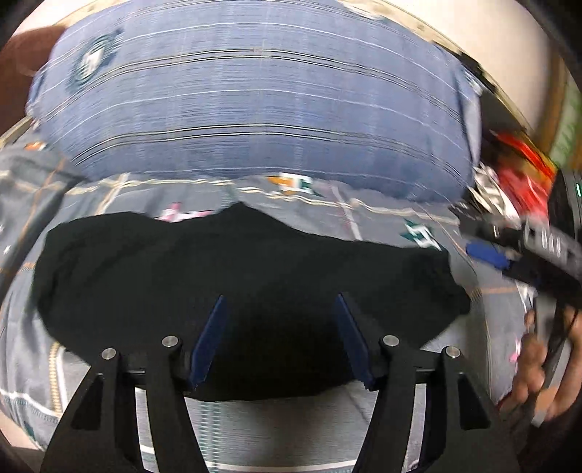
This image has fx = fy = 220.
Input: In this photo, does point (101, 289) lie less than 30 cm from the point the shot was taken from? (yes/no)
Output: Yes.
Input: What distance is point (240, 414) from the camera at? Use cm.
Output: Approximately 14.4 cm.
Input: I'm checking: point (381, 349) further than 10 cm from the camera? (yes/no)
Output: No.
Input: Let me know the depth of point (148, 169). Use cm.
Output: Approximately 39.4 cm.
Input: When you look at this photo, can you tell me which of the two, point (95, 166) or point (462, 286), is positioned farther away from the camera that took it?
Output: Point (95, 166).
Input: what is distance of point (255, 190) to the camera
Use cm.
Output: Approximately 38.3 cm.
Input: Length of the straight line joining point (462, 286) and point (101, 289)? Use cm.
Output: Approximately 49.0 cm.
